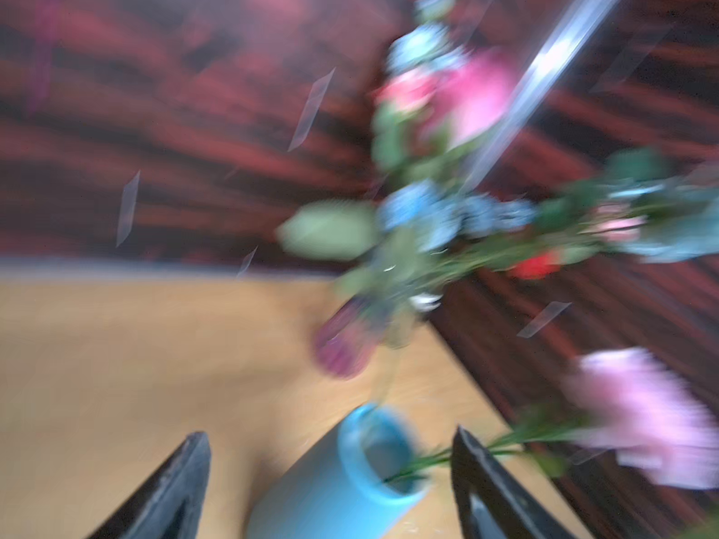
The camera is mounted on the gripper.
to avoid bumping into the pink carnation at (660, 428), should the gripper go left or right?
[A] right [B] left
B
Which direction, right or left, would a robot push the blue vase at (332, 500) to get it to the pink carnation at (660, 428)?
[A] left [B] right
B
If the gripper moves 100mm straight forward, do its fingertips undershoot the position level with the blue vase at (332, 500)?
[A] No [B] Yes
A
